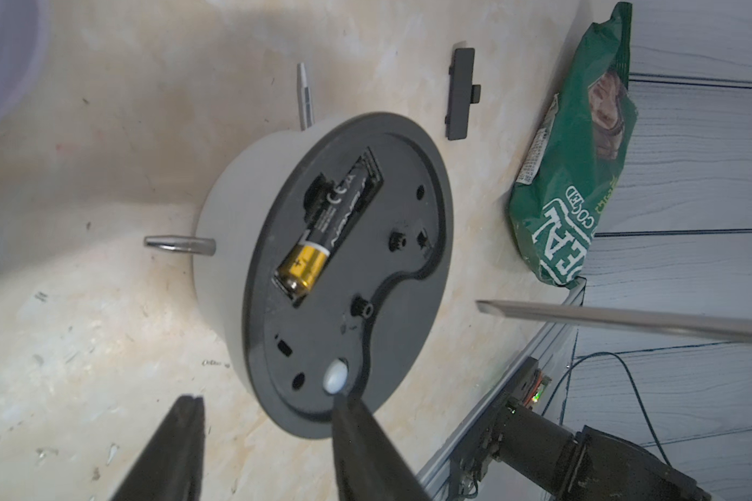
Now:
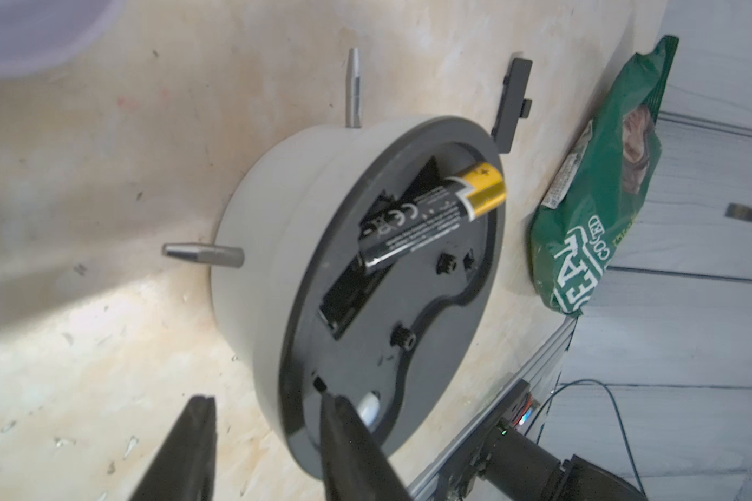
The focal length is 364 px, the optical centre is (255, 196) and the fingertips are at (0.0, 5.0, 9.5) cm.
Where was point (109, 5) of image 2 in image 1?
[27, 70]
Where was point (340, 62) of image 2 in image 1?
[272, 80]
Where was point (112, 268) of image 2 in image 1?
[71, 291]
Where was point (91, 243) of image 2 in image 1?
[49, 272]
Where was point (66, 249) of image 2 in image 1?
[26, 279]
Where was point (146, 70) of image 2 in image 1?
[78, 117]
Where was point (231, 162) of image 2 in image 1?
[173, 184]
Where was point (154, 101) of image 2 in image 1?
[90, 142]
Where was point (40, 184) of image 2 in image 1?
out of view
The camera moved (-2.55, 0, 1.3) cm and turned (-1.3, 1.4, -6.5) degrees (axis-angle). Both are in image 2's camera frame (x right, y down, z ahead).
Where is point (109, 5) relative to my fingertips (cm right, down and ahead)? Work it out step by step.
Match in image 1: (27, 70)
Lens distortion: small
Corrected for the turn = (27, 70) rotated by (1.3, -1.4, 6.5) degrees = (29, 32)
Disparity in x = 29 - 109 = -80 px
Pixels from centre = 29 - 255 = -226 px
Depth = (focal length * move right - pixels from centre * move ahead) / disparity = (364 * (-2.55) - (-226) * 1.3) / (-80) = (-928.2 - (-293.8)) / (-80) = -634.4 / (-80) = 7.9 cm
Right of the camera ≈ -3.2 cm
Down from the camera ≈ -3.9 cm
Offset = (right, down, depth) - fingertips = (-3.2, -3.9, 7.9) - (0.0, 5.0, 9.5) = (-3.2, -8.9, -1.6) cm
Would closing now pinch that exact spot? no
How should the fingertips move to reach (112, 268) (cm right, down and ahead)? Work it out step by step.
Match in image 1: (71, 291)
Lens distortion: small
Corrected for the turn = (71, 291) rotated by (1.3, -1.4, 6.5) degrees = (51, 261)
Disparity in x = 51 - 112 = -61 px
Pixels from centre = 51 - 255 = -204 px
Depth = (focal length * move right - pixels from centre * move ahead) / disparity = (364 * (-2.55) - (-204) * 1.3) / (-61) = (-928.2 - (-265.2)) / (-61) = -663 / (-61) = 10.9 cm
Right of the camera ≈ -4.3 cm
Down from the camera ≈ 2.0 cm
Offset = (right, down, depth) - fingertips = (-4.3, 2.0, 10.9) - (0.0, 5.0, 9.5) = (-4.3, -3.0, 1.4) cm
Would closing now pinch that exact spot? no
